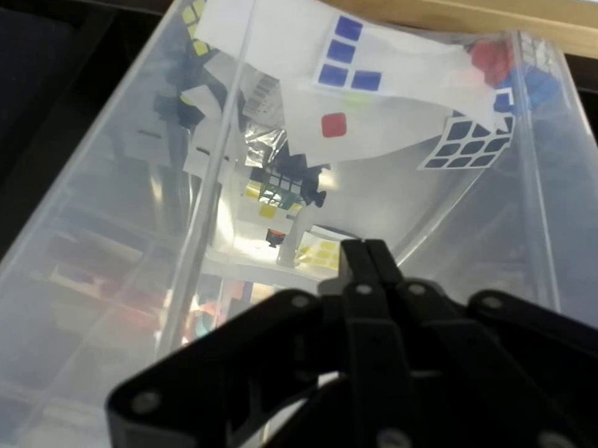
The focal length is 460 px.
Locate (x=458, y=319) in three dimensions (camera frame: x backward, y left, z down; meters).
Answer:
(-0.110, -0.038, 0.023)

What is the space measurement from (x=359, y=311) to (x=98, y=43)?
25.7 cm

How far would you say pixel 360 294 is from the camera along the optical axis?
0.126 meters

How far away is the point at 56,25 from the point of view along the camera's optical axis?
317 mm

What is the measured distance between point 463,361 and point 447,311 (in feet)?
0.087

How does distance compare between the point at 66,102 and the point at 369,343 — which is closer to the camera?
the point at 369,343

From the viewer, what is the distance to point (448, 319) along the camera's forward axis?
0.110 metres

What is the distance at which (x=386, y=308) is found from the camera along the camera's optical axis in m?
0.119

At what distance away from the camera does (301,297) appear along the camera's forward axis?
0.397 feet

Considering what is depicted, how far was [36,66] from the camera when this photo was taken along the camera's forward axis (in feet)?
0.966

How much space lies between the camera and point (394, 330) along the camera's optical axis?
0.102m

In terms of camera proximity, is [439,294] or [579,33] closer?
[439,294]

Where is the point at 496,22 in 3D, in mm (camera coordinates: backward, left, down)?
(-318, -134, -138)

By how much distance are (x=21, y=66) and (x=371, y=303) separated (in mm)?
292

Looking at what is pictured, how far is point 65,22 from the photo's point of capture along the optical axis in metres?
0.319

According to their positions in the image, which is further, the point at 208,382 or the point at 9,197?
the point at 9,197

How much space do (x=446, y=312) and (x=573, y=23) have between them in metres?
0.295
